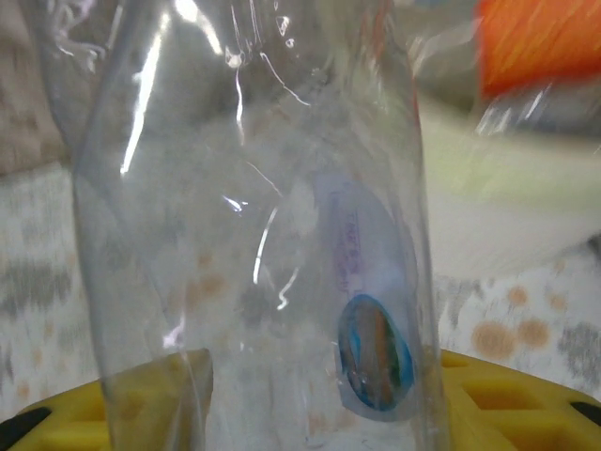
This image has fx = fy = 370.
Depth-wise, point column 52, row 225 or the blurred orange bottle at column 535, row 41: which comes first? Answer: Looks like the blurred orange bottle at column 535, row 41.
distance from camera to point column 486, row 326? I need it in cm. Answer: Close to 39.1cm.
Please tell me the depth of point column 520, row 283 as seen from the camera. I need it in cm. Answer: Looks like 40.0cm.
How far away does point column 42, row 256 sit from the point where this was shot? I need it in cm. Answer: It's roughly 54.0cm from the lens.
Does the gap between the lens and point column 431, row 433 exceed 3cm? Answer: Yes
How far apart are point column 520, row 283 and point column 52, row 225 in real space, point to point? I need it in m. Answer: Somewhere around 0.649m.
